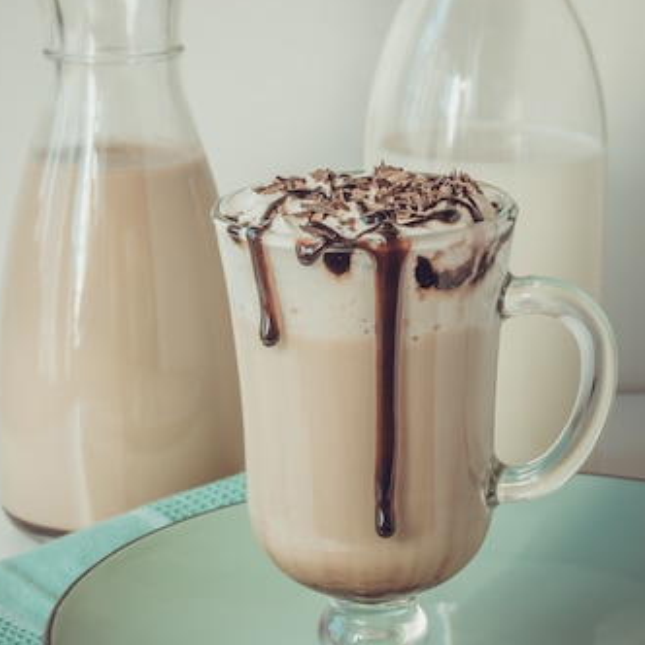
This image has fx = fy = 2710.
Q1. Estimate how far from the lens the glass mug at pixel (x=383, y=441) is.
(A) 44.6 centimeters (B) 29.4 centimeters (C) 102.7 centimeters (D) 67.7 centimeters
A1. D

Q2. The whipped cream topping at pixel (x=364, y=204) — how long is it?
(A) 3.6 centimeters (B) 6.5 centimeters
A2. B

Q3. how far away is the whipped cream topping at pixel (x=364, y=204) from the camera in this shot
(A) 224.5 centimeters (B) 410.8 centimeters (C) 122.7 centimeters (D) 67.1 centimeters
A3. D

